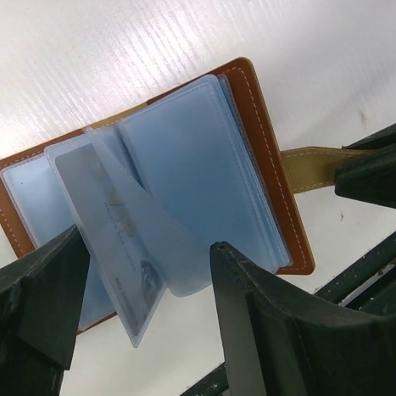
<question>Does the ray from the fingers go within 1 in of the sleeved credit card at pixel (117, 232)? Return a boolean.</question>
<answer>True</answer>
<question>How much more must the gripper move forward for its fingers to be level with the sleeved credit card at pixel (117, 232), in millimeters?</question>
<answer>Roughly 9 mm.</answer>
